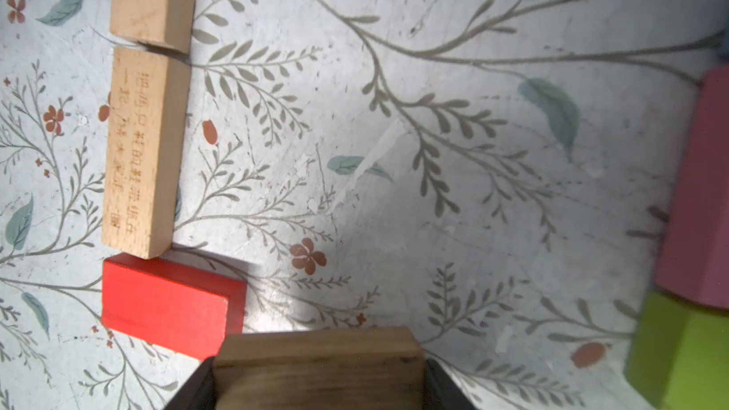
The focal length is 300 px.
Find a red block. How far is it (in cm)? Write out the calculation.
Location: (169, 301)
Endpoints: (102, 287), (242, 326)
Size in pixels = sqrt((242 - 102)^2 + (326 - 287)^2) = 145 px
Actual size: about 6.2 cm
Distance from the camera = focal length * actual size / size in pixels = 300 * 6.2 / 145 = 12.8 cm
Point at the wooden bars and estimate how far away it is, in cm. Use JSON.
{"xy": [142, 150], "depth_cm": 11.7}
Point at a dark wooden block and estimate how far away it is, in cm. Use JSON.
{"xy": [320, 404], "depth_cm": 7.7}
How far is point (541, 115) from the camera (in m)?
0.097
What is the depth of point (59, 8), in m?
0.135
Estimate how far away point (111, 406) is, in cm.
15.6
